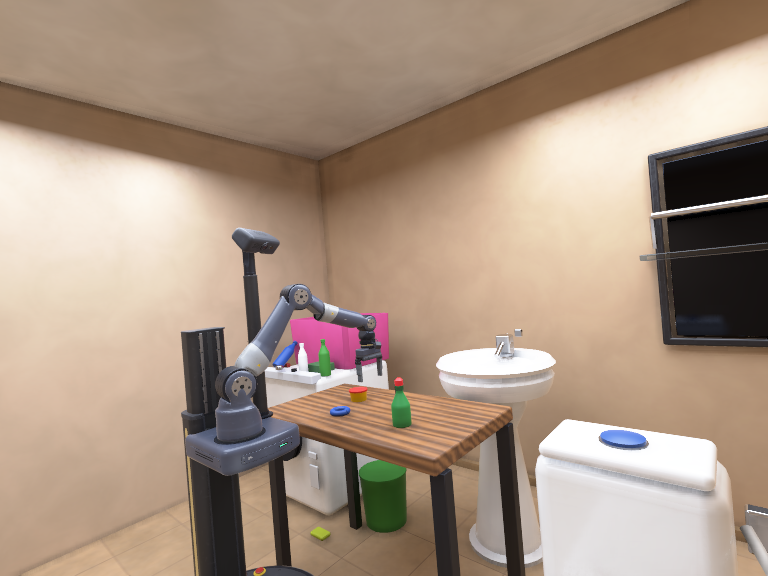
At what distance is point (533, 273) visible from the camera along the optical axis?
100.09 inches

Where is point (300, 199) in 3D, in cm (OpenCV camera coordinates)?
(-78.0, -82.7, 367.2)

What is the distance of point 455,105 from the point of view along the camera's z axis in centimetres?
284.9

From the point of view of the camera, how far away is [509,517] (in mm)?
1633

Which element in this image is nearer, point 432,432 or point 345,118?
point 432,432

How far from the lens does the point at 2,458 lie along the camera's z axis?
81.95 inches

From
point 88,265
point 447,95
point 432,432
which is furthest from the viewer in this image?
point 447,95

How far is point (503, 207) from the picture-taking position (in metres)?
2.652

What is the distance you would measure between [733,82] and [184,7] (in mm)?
2569

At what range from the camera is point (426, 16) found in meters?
1.928

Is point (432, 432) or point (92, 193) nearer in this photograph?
point (432, 432)

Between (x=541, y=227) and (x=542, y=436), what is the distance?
4.435 ft

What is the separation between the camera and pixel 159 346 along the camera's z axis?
8.816 feet

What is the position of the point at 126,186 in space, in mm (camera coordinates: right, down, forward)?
(-1703, -671, 2599)

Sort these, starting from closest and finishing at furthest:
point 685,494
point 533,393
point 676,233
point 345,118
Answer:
point 685,494
point 533,393
point 676,233
point 345,118

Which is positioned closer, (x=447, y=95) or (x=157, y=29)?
(x=157, y=29)

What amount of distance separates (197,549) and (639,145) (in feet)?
9.067

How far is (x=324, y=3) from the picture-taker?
178.6 cm

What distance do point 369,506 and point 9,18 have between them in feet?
9.594

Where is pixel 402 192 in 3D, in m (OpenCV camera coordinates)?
(0.151, -0.778, 3.204)

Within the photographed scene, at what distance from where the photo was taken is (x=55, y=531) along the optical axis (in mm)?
2222

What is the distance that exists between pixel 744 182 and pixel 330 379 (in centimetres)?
237.3

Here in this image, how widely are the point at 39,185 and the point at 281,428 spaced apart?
2.158 m
